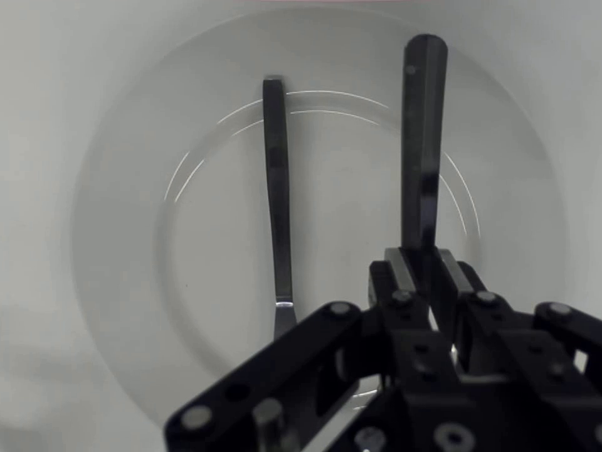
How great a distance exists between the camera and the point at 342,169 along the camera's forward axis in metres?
0.231

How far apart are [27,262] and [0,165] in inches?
2.27

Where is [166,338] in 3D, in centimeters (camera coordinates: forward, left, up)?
(25.5, 7.7, -6.5)

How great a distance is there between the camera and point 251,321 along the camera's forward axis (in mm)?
253

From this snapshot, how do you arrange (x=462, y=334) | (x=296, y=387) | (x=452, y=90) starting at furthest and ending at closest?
(x=452, y=90) > (x=462, y=334) > (x=296, y=387)

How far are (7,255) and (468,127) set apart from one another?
0.273 m

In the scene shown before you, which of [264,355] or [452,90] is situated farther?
[452,90]

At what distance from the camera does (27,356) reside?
11.03 inches

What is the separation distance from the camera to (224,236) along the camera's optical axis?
0.246 metres

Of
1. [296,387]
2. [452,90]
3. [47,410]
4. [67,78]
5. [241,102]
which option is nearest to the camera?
[296,387]

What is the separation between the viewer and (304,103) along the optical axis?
0.226m

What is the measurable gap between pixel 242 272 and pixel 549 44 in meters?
0.206

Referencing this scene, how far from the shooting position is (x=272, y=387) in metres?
0.090

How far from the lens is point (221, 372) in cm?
25.9

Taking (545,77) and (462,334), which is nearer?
(462,334)

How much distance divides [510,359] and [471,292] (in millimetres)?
39

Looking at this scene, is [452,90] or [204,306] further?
[204,306]

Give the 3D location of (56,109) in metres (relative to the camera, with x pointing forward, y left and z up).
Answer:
(0.252, 0.136, 0.065)

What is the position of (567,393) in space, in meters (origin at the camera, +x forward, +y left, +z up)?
(0.078, -0.050, -0.032)

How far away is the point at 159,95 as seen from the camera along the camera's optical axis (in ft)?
0.725

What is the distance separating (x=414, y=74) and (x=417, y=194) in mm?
44

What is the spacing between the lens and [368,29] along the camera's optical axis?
0.669 ft

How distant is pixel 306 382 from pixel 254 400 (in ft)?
0.054
